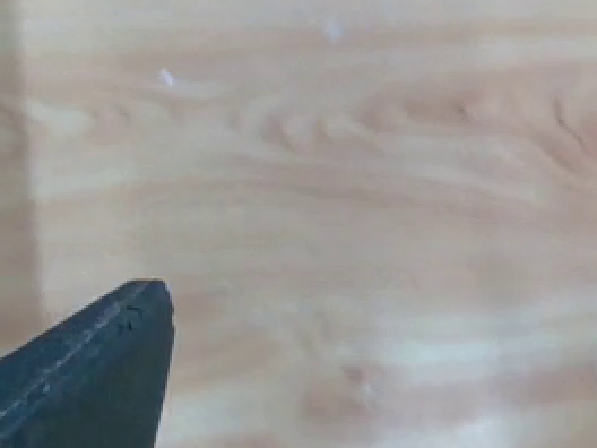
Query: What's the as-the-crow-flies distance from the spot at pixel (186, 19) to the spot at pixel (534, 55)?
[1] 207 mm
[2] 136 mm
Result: 2
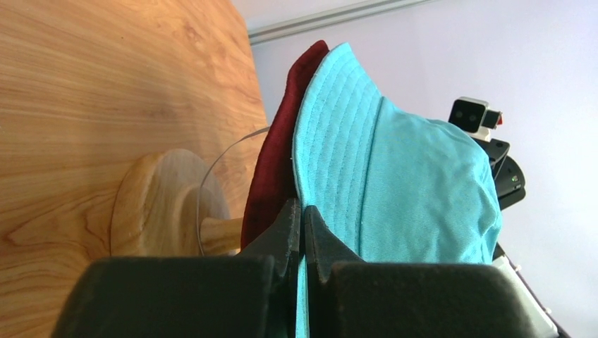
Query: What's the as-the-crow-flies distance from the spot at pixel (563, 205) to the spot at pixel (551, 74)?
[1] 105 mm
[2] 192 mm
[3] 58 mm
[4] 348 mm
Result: 4
